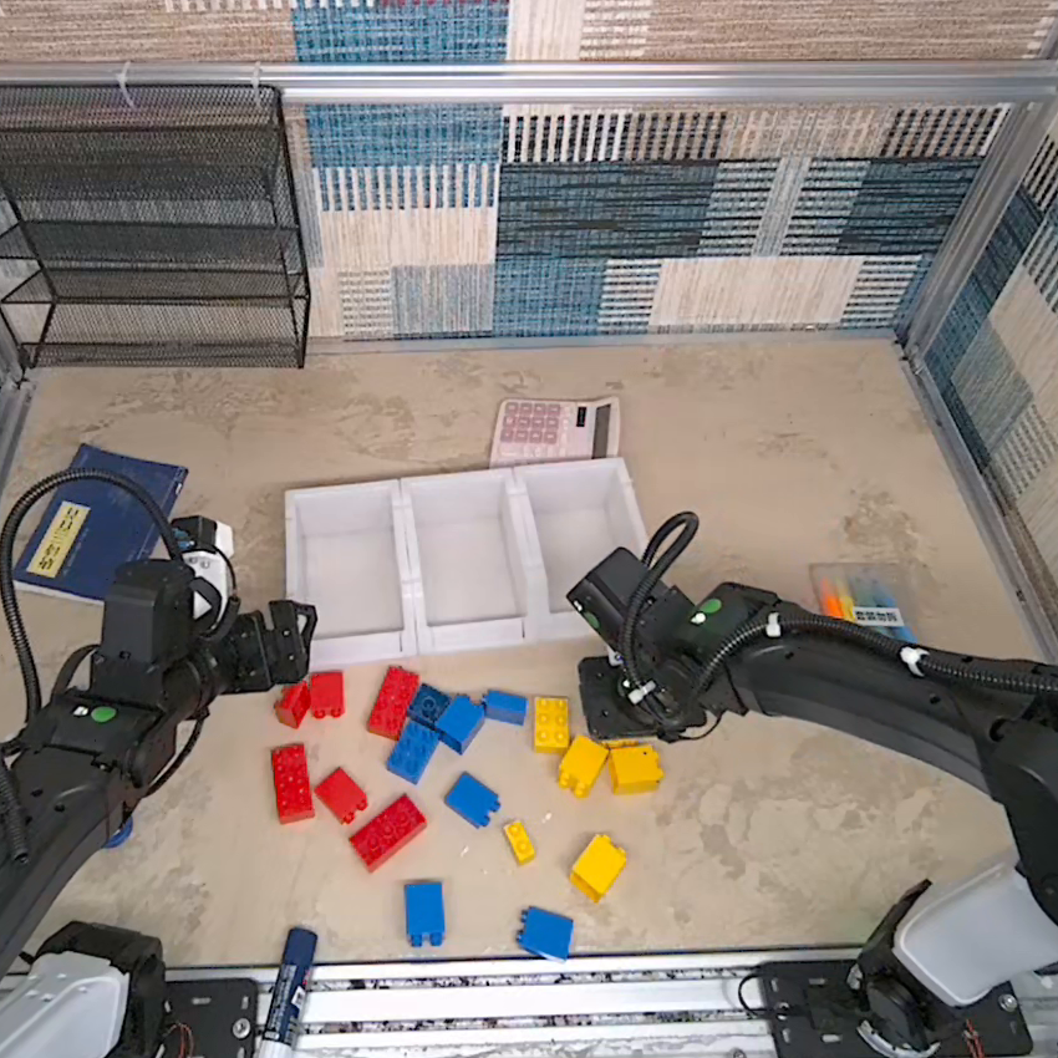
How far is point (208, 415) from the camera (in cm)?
116.3
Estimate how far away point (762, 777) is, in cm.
87.5
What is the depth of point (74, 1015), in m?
0.59
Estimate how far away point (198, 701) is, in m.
0.71
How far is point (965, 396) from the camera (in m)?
1.18
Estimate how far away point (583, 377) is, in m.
1.19
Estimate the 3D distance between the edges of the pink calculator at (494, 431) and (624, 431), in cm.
15.1
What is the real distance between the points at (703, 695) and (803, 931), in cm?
32.4
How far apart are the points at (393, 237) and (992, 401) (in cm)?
73.9
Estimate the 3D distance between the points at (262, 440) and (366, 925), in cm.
55.4
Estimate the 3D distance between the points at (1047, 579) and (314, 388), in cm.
86.0
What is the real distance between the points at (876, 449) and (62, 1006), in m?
0.99
